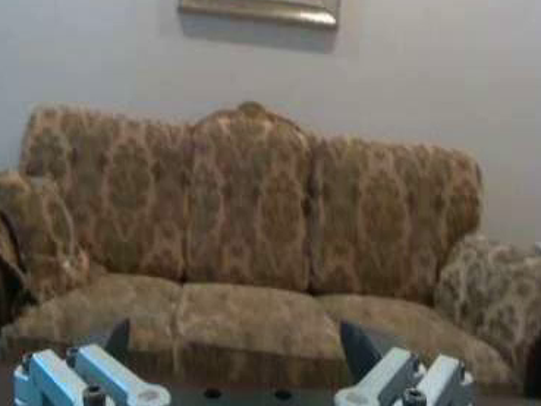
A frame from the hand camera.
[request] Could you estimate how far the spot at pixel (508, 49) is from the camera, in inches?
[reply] It's 97 inches away.
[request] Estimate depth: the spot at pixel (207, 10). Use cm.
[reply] I'd say 226 centimeters.
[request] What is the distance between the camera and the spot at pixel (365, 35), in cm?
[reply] Its depth is about 238 centimeters.
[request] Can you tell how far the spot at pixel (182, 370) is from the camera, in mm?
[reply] Estimated at 1401 millimeters.
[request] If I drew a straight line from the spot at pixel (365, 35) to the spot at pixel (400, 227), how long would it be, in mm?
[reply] They're about 755 millimeters apart.
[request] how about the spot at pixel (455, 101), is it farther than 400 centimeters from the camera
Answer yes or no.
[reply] No
